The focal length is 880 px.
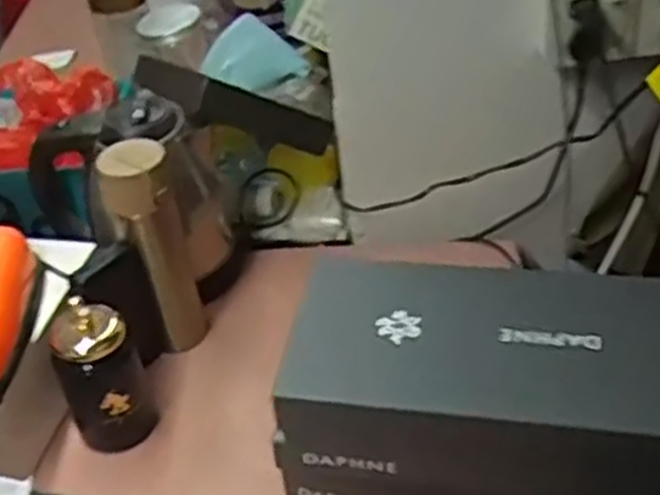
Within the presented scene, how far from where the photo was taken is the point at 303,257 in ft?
3.399

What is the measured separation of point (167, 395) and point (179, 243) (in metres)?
0.158

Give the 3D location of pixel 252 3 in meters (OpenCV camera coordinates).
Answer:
(-0.113, -0.357, 1.294)

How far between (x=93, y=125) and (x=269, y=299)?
0.866ft

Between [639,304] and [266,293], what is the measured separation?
1.428ft

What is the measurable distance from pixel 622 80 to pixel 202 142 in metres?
0.439

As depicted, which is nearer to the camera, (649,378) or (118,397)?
(649,378)

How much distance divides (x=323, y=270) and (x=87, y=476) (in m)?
0.315

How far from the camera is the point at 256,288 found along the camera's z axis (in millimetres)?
989

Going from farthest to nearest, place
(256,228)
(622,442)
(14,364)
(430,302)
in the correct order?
(256,228), (14,364), (430,302), (622,442)

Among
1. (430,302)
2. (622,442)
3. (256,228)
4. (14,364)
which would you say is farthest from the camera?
(256,228)

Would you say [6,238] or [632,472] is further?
[6,238]

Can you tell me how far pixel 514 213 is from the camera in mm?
1021

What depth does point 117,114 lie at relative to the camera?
897mm

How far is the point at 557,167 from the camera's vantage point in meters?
0.937

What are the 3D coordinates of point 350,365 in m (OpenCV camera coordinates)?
(0.015, 0.087, 0.643)

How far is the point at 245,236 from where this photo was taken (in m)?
1.068

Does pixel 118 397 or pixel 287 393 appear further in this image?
pixel 118 397

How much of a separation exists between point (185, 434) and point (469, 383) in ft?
1.142

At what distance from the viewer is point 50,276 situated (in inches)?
34.45

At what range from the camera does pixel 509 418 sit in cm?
60.7

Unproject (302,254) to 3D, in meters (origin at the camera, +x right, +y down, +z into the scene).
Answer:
(-0.033, 0.009, 1.041)

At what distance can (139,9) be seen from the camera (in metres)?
1.226
